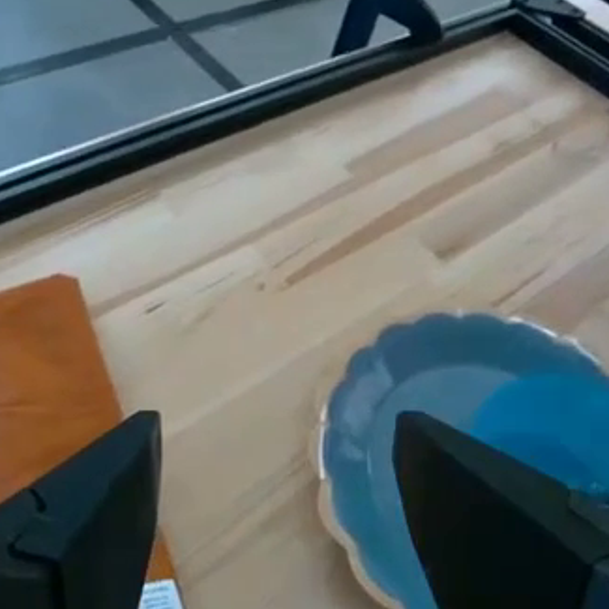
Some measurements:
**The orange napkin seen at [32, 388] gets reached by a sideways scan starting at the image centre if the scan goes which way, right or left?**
Left

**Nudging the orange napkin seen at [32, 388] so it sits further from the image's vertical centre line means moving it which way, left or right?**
Left

